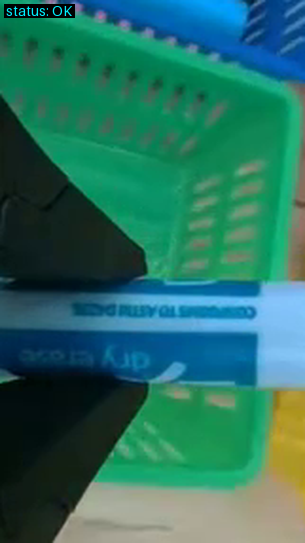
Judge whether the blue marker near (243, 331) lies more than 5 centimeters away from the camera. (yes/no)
yes
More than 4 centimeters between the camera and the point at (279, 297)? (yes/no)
yes
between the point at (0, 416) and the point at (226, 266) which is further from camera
the point at (226, 266)
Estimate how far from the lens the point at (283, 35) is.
20.0 centimeters
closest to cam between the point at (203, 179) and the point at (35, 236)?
the point at (35, 236)
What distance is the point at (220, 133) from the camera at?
19.5 centimeters
